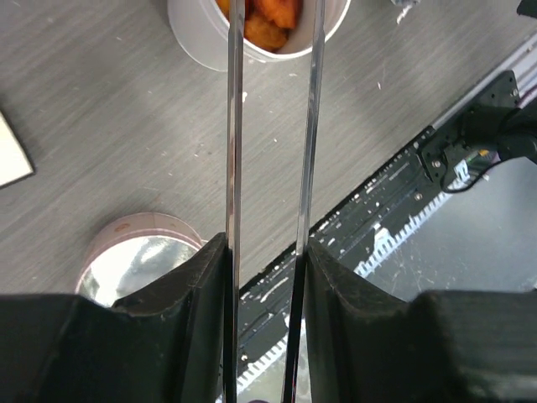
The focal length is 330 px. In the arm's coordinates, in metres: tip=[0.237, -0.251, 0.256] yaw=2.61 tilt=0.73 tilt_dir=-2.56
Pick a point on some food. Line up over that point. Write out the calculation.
Food: at (271, 18)
Spot straight below the gripper: (187, 169)
Error right in the picture ≈ 0.064 m
Error up in the picture ≈ 0.137 m
Picture right, in the arm's axes = (cos(yaw), sin(yaw)) = (cos(2.61), sin(2.61)) = (-0.862, 0.507)
Picture up, in the arm's axes = (-sin(yaw), cos(yaw)) = (-0.507, -0.862)
Move = error right × picture right + error up × picture up = 0.064 × (-0.862, 0.507) + 0.137 × (-0.507, -0.862) = (-0.125, -0.086) m
Goal = tip + move = (0.237, -0.251) + (-0.125, -0.086) = (0.112, -0.337) m
Length of the move = √((-0.125)² + (-0.086)²) = 0.152 m
Lined up before the move (within 0.02 m)? 0.152 ≥ 0.02, so no
